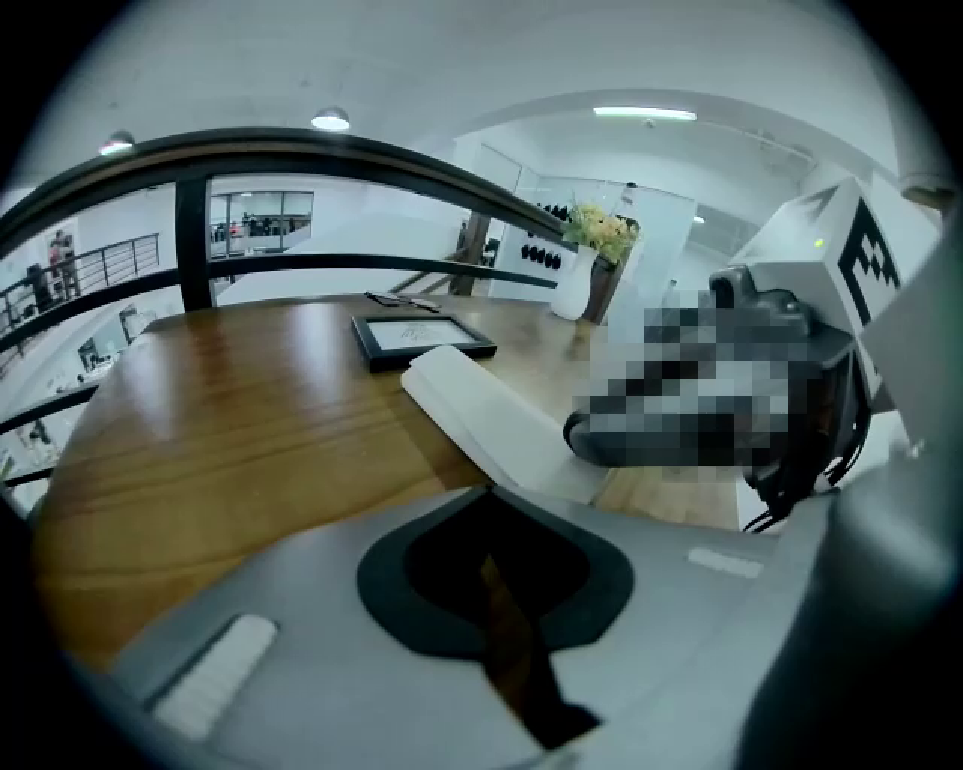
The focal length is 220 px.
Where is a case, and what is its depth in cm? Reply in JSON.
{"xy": [482, 399], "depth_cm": 15.9}
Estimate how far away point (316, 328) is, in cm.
22.9
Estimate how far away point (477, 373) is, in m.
0.177
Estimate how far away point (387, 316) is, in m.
0.272
